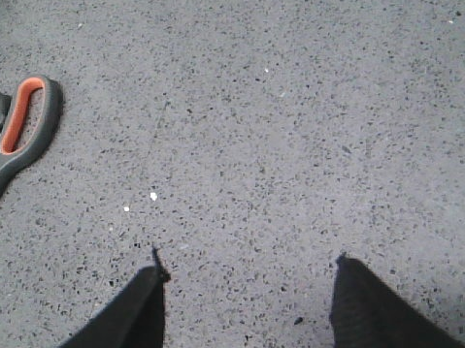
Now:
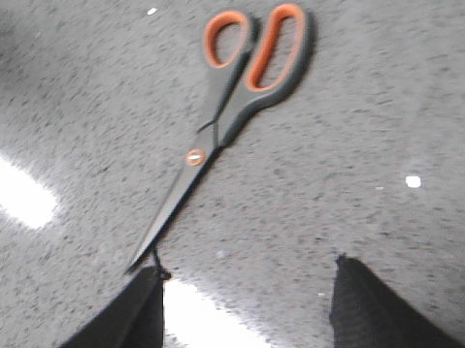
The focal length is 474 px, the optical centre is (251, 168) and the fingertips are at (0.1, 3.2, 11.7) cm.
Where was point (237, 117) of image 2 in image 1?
out of view
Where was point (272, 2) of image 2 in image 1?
[21, 80]
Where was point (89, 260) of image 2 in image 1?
out of view
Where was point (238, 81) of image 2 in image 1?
out of view
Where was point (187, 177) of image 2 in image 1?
out of view
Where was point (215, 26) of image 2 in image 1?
out of view
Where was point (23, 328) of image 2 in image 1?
out of view
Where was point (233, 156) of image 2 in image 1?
out of view
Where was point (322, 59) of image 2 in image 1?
[71, 116]
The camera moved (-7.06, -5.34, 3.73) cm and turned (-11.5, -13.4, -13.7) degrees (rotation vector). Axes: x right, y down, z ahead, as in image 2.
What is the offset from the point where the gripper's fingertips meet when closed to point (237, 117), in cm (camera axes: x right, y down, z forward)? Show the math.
In image 1: out of view, so can't triangulate
Depth ≈ 28.5 cm
Right of the camera = (x - centre x) * depth / focal length = (237 - 251) * 28.5 / 474 = -0.8 cm
Down from the camera = (y - centre y) * depth / focal length = (117 - 168) * 28.5 / 474 = -3.1 cm
From the fingertips = (right, down, depth) - fingertips = (-0.8, -3.1, 28.5) - (0.1, 3.2, 11.7) = (-0.9, -6.3, 16.8) cm
Between the fingers? no
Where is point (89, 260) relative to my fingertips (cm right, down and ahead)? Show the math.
In image 1: out of view, so can't triangulate
Depth ≈ 29.2 cm
Right of the camera = (x - centre x) * depth / focal length = (89 - 251) * 29.2 / 474 = -10.0 cm
Down from the camera = (y - centre y) * depth / focal length = (260 - 168) * 29.2 / 474 = 5.7 cm
From the fingertips = (right, down, depth) - fingertips = (-10.0, 5.7, 29.2) - (0.1, 3.2, 11.7) = (-10.1, 2.5, 17.5) cm
Between the fingers? no
